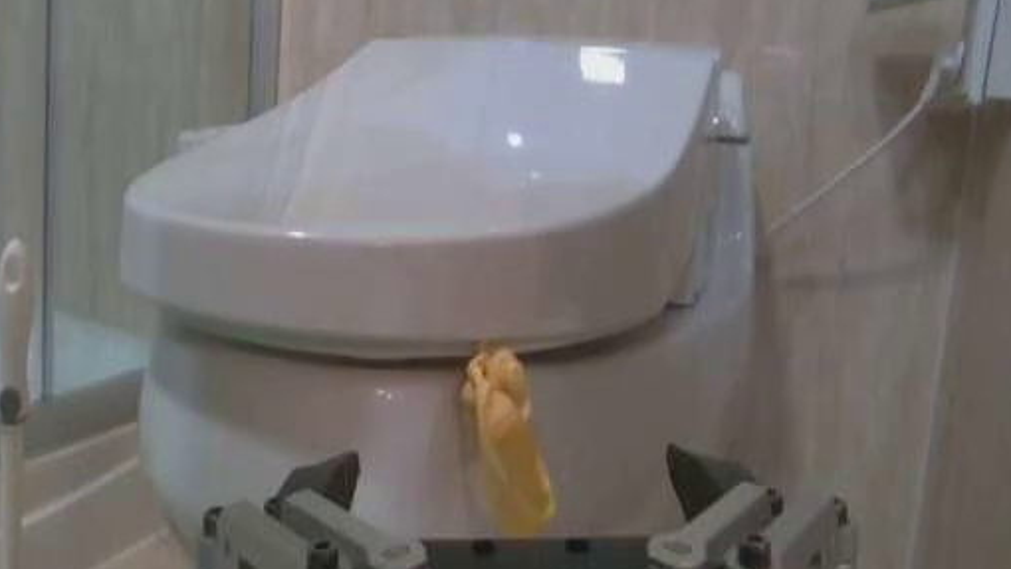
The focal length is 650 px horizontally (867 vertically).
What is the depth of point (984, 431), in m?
0.601
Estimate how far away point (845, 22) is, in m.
0.841
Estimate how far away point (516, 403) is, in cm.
31.3
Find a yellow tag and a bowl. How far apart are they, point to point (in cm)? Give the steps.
Yellow tag: at (506, 433), depth ≈ 30.5 cm
Bowl: at (409, 433), depth ≈ 31.5 cm
Difference across the image ≈ 4.7 cm
Depth difference = 31.5 - 30.5 = 1.0 cm
Distance = √(difference across the image² + depth difference²) = √(4.7² + 1.0²) = 4.8 cm
